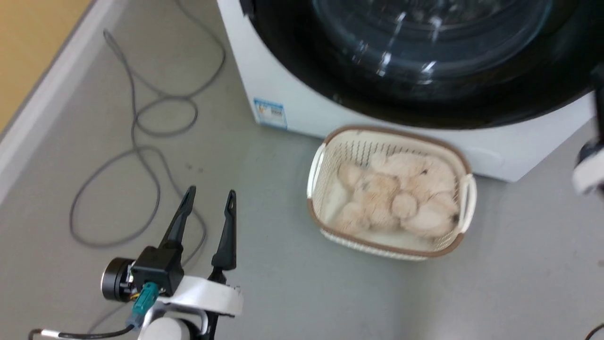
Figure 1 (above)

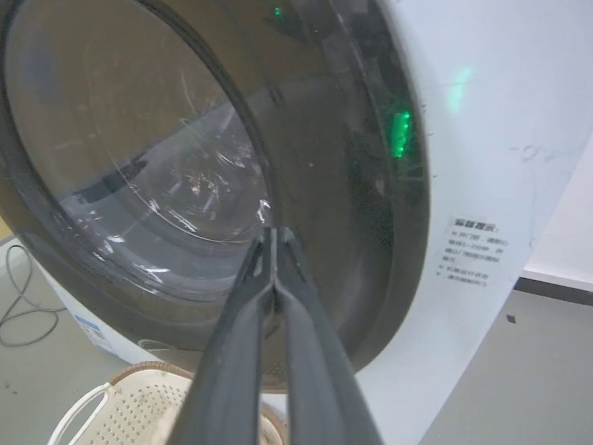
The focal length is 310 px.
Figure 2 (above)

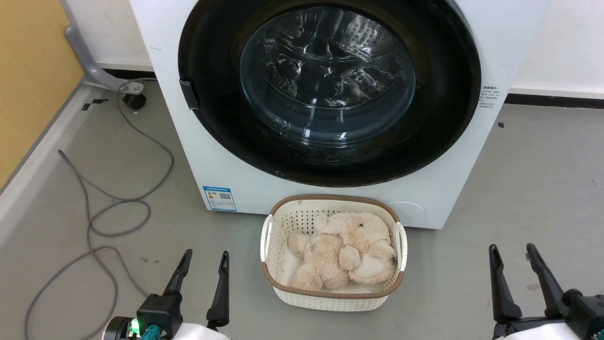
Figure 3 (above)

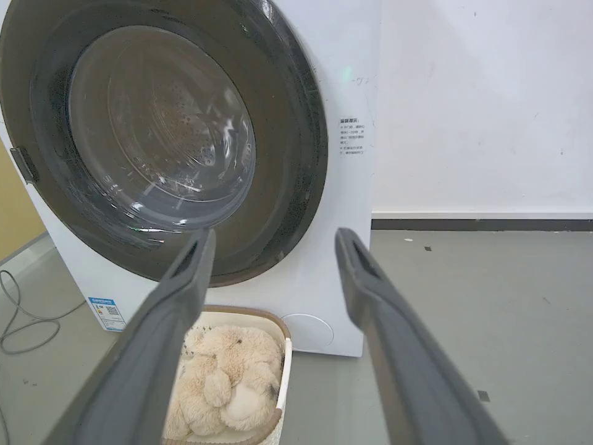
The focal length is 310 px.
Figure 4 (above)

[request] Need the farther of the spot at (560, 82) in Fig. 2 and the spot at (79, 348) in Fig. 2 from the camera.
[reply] the spot at (79, 348) in Fig. 2
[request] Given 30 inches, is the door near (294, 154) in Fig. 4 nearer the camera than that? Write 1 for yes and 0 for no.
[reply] 1
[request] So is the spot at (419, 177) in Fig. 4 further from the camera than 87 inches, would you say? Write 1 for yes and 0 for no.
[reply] 0
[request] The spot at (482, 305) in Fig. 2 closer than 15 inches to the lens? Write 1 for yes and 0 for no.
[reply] 1
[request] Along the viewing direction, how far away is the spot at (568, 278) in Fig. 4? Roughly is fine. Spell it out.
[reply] thirty-two inches
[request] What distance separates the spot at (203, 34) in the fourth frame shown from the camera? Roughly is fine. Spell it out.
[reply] fourteen inches
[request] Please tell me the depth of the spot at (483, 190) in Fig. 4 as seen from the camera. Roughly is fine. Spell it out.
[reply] thirty-six inches
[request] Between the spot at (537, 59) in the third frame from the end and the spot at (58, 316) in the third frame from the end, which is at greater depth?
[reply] the spot at (58, 316) in the third frame from the end
